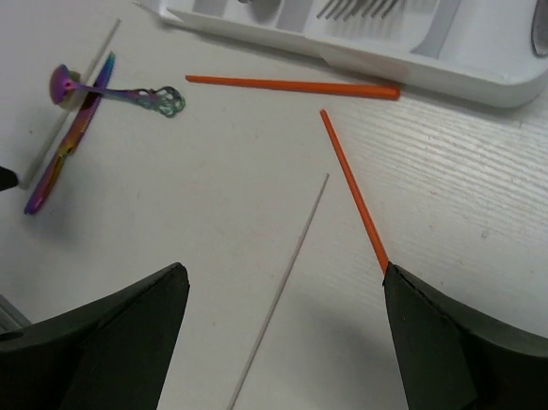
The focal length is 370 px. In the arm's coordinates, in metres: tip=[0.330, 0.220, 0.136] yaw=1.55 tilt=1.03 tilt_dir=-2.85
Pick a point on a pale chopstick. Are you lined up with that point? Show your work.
Pale chopstick: pixel (272, 308)
Going straight down, the gripper lands at: (368, 266)
Error right in the image ~ -0.077 m
Error up in the image ~ -0.035 m
Image right, in the arm's axes = (cos(yaw), sin(yaw)) = (cos(1.55), sin(1.55)) = (0.021, 1.000)
Image up, in the arm's axes = (-sin(yaw), cos(yaw)) = (-1.000, 0.021)
Move = error right * image right + error up * image up = -0.077 * (0.021, 1.000) + (-0.035) * (-1.000, 0.021) = (0.033, -0.078) m
Goal = tip + move = (0.330, 0.220) + (0.033, -0.078) = (0.363, 0.142) m
Length of the move = sqrt(0.033**2 + (-0.078)**2) = 0.085 m
Lined up (within 0.02 m)? 0.085 >= 0.02, so no
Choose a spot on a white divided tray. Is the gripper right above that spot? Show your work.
White divided tray: pixel (470, 76)
Going straight down, the gripper lands at: (368, 266)
Error right in the image ~ 0.068 m
Error up in the image ~ 0.098 m
Image right, in the arm's axes = (cos(yaw), sin(yaw)) = (cos(1.55), sin(1.55)) = (0.021, 1.000)
Image up, in the arm's axes = (-sin(yaw), cos(yaw)) = (-1.000, 0.021)
Move = error right * image right + error up * image up = 0.068 * (0.021, 1.000) + 0.098 * (-1.000, 0.021) = (-0.097, 0.070) m
Goal = tip + move = (0.330, 0.220) + (-0.097, 0.070) = (0.233, 0.290) m
Length of the move = sqrt((-0.097)**2 + 0.070**2) = 0.120 m
Lined up (within 0.02 m)? 0.120 >= 0.02, so no
